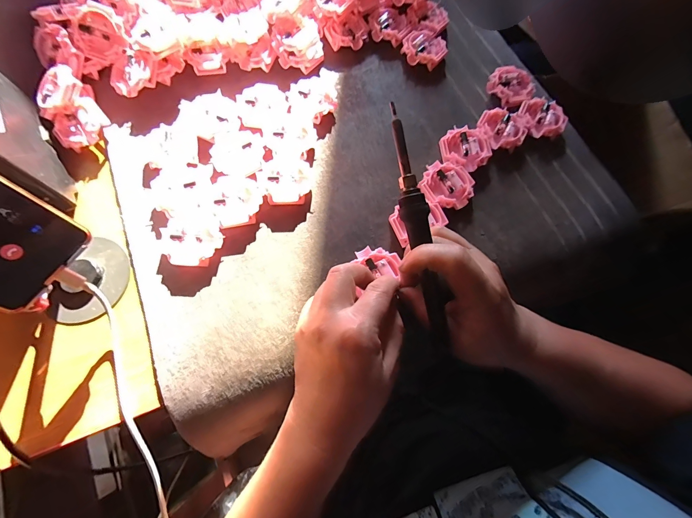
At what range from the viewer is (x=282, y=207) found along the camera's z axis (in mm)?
314

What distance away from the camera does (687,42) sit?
491 mm

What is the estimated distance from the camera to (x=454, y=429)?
0.356 metres

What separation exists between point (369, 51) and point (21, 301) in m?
0.430

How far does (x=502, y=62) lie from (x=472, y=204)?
218 millimetres

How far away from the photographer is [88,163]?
13.12 inches

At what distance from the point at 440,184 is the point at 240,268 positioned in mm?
216

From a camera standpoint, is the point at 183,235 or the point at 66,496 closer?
the point at 183,235

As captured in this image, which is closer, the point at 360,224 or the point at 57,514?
the point at 360,224

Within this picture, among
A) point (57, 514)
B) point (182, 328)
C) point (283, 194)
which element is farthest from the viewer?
point (57, 514)

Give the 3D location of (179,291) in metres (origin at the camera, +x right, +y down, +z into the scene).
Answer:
(-0.153, 0.030, 0.286)

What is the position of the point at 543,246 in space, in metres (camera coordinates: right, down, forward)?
(0.200, -0.012, 0.314)

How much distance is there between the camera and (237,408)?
271 mm

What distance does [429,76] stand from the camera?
0.388 m

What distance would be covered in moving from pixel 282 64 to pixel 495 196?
29.2cm

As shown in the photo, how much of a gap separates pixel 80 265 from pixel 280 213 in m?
0.188

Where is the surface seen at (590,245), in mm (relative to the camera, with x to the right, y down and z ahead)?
(253, -14, 323)

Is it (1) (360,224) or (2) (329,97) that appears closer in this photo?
(1) (360,224)

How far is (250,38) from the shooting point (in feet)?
1.192

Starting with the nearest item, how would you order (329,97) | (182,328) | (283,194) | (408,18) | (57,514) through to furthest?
(182,328) → (283,194) → (329,97) → (408,18) → (57,514)

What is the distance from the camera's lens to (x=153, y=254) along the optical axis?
0.296 meters

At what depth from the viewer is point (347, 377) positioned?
208 mm

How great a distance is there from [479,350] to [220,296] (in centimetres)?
22.5
